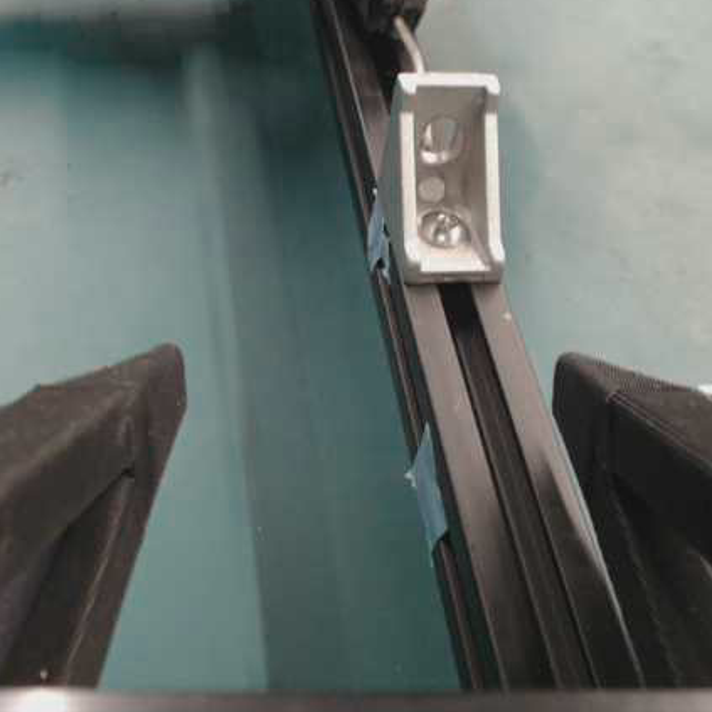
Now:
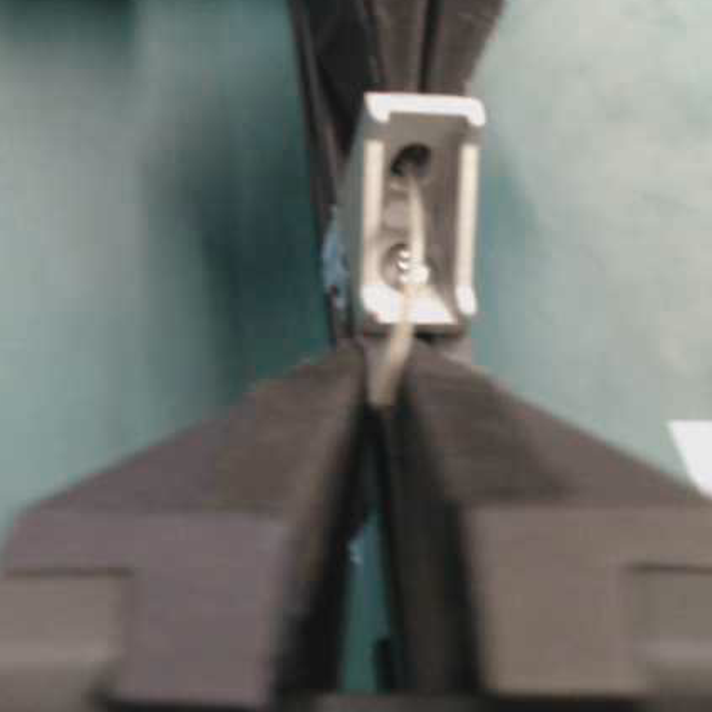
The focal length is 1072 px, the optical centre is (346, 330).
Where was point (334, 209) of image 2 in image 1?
[374, 191]
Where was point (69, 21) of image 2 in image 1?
[128, 87]
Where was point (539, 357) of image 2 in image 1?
[571, 337]
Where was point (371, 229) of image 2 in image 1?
[408, 189]
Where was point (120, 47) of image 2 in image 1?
[176, 105]
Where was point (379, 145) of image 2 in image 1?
[410, 116]
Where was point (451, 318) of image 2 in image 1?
[485, 267]
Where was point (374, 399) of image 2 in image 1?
moved
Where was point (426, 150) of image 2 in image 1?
[452, 124]
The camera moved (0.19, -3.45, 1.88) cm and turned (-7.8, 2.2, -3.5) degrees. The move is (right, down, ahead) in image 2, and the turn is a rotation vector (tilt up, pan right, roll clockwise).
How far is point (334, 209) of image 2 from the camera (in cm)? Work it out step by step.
Same point in image 1: (374, 191)
Lens distortion: small
With the camera's turn undone = (374, 191) rotated by (7.8, -2.2, 3.5) degrees = (346, 40)
Shift in y = 40 - 209 = -169 px
Pixels from centre = 40 - 330 = -290 px
Depth = (focal length * move down - pixels from centre * move ahead) / shift = (1072 * (-3.45) - (-290) * 1.88) / (-169) = (-3698.4 - (-545.2)) / (-169) = -3153.2 / (-169) = 18.7 cm
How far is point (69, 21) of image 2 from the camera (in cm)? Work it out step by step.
Same point in image 1: (128, 87)
Lens distortion: small
With the camera's turn undone = (128, 87) rotated by (7.8, -2.2, 3.5) degrees = (95, -90)
Shift in y = -90 - 21 = -111 px
Pixels from centre = -90 - 330 = -420 px
Depth = (focal length * move down - pixels from centre * move ahead) / shift = (1072 * (-3.45) - (-420) * 1.88) / (-111) = (-3698.4 - (-789.6)) / (-111) = -2908.8 / (-111) = 26.2 cm
